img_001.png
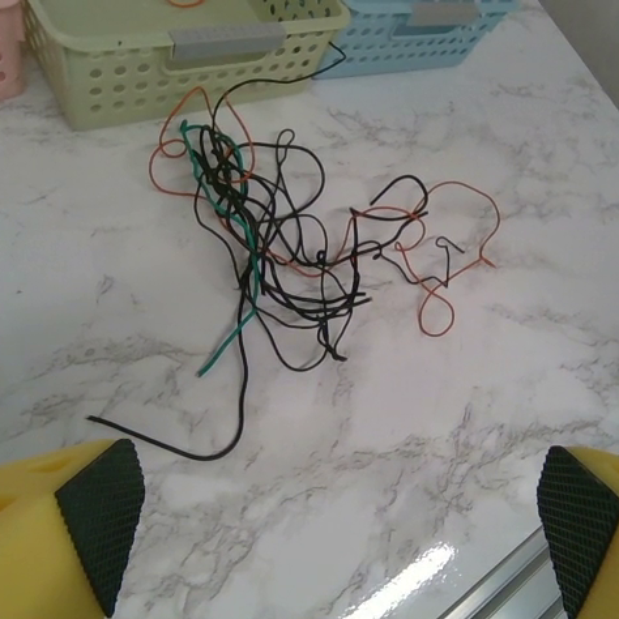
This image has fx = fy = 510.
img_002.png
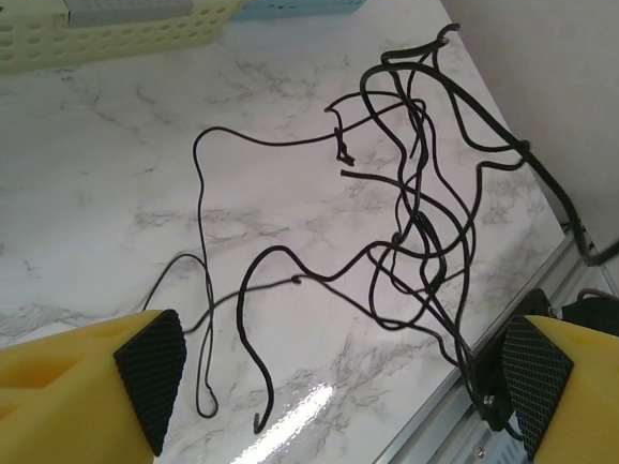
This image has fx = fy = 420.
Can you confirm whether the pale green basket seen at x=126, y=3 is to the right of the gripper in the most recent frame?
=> No
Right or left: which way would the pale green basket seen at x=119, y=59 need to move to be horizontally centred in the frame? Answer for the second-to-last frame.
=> Right
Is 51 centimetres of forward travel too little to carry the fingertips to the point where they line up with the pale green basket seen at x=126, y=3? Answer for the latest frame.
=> No
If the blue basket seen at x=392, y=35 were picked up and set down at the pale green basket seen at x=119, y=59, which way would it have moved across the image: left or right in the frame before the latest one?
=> Left
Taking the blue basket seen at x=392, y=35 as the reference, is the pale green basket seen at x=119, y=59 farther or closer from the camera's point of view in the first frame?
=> Closer
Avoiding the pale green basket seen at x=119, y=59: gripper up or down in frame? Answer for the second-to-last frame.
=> Down
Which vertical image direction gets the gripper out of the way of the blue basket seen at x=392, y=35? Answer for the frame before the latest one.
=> Down
